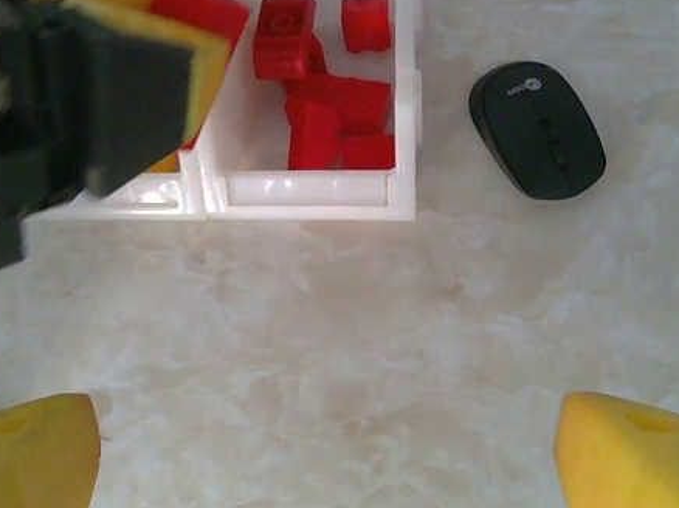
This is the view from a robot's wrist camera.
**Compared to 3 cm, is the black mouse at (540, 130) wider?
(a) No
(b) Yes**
b

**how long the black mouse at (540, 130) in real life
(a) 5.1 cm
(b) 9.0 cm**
b

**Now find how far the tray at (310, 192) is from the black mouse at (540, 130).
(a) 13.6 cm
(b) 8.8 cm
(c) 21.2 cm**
a

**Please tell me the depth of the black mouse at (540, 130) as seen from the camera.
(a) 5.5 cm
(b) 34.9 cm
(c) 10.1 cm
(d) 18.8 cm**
b

